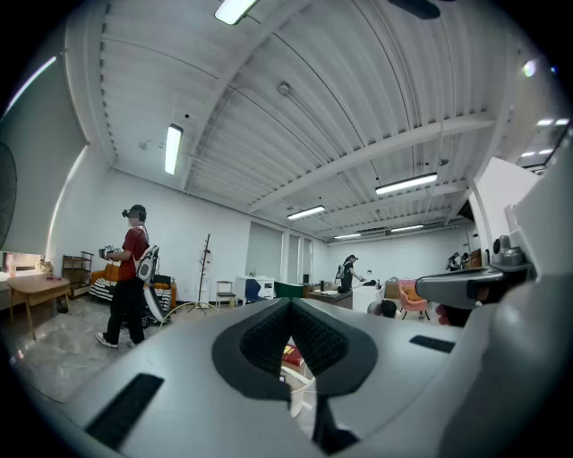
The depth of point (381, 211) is 374.5 cm.
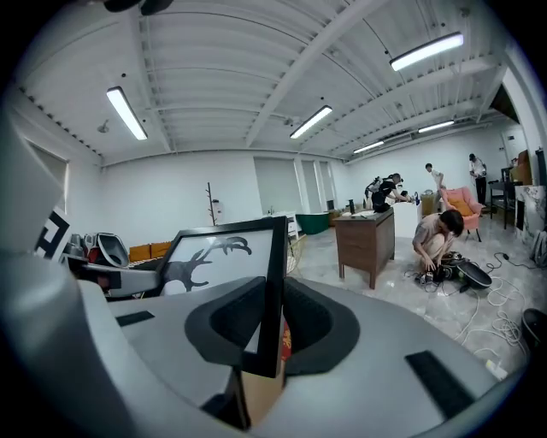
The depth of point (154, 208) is 234.1 cm.
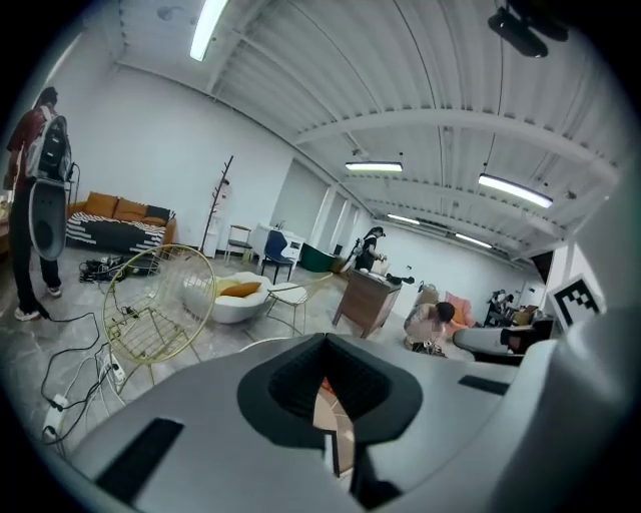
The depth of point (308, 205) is 408.6 cm.
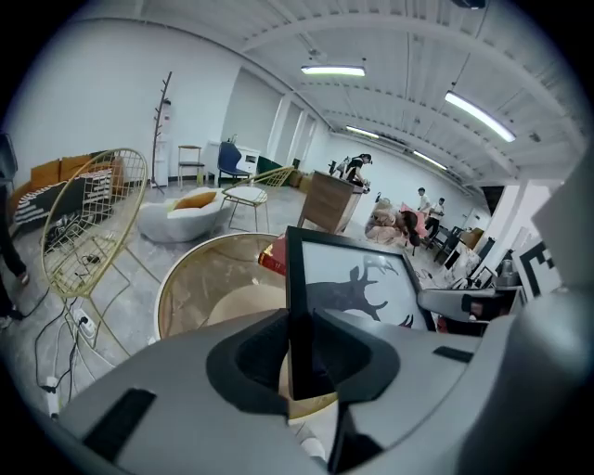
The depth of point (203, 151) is 219.9 cm.
